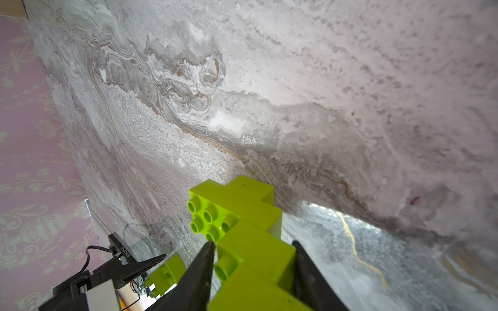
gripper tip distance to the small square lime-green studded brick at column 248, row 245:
2.0 cm
